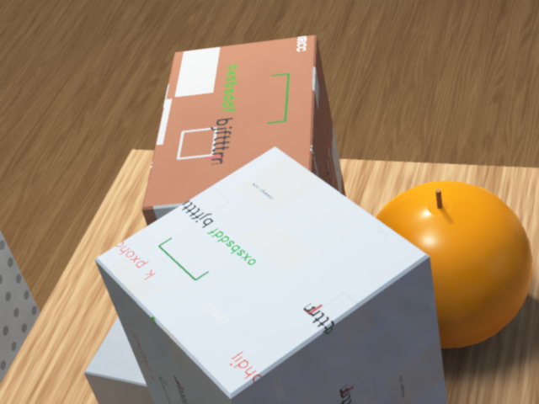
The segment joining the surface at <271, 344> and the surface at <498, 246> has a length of 22.1 cm.
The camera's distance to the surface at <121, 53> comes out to 203.0 cm.
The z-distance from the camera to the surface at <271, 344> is 28.4 cm.
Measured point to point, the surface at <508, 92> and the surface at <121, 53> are 74.0 cm apart.
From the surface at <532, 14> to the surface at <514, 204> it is 137.1 cm.
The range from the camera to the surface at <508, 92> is 173.0 cm.
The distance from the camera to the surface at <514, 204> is 58.8 cm.
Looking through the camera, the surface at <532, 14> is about 187.7 cm away.
